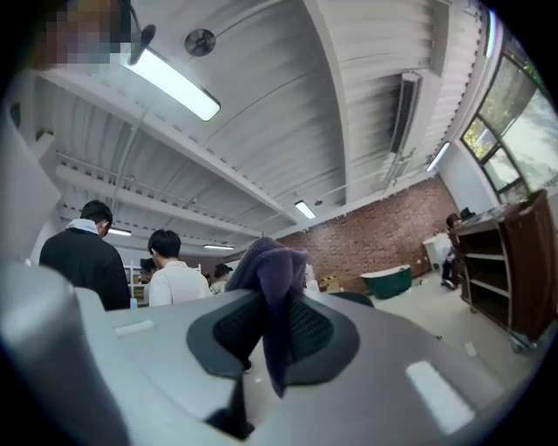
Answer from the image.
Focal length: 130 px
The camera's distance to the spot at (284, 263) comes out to 92 mm.
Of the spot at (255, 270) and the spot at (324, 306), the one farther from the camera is the spot at (255, 270).
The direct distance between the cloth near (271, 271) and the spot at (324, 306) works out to 42 mm.
